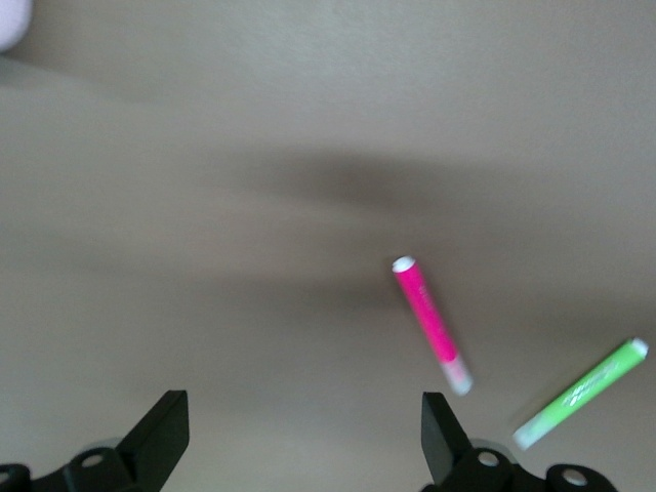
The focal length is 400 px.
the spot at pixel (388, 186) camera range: 28 cm
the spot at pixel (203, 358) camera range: 35 cm
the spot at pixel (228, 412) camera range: 37 cm
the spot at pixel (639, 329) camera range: 32 cm
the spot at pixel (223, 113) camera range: 27 cm
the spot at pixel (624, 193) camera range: 28 cm
